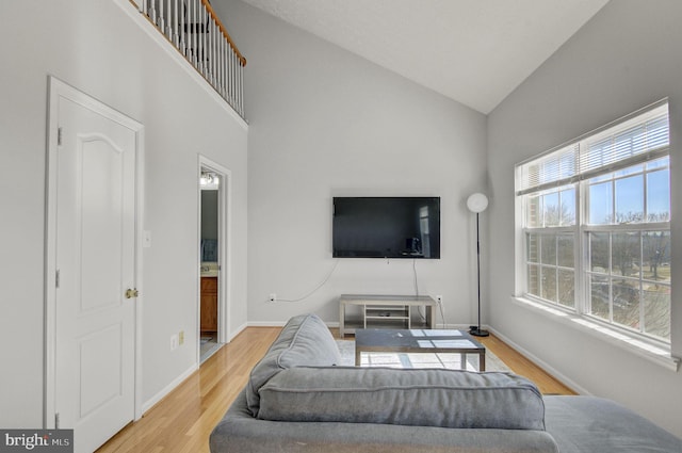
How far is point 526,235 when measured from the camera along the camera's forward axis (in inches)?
144

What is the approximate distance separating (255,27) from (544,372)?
5.35m

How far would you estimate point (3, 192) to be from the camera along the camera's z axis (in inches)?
55.8

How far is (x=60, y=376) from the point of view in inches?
66.8

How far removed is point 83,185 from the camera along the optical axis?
6.08 ft

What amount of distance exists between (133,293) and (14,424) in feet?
2.92

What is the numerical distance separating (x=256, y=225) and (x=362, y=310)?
1.87 m

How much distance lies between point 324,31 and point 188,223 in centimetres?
310

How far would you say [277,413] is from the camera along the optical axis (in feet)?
3.05

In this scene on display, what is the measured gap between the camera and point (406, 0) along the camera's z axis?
3094 mm

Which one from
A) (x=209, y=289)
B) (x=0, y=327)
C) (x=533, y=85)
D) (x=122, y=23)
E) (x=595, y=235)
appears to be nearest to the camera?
(x=0, y=327)

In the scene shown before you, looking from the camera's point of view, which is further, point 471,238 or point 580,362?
point 471,238

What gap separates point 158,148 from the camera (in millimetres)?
2564

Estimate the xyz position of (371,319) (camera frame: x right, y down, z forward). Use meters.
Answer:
(0.40, 1.23, 4.38)

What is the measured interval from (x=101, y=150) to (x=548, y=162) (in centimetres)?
368

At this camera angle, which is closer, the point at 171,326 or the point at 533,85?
the point at 171,326

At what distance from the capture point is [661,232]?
6.66 ft

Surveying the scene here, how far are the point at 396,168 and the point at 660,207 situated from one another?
9.34 feet

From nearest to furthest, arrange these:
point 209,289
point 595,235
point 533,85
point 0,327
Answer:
point 0,327, point 595,235, point 533,85, point 209,289

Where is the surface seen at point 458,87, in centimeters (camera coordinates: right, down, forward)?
(148, -174, 415)

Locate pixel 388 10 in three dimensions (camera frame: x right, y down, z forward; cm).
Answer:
(48, -219, 334)

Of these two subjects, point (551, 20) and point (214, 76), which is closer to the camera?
point (551, 20)

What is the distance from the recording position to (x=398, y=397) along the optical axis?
3.04 ft
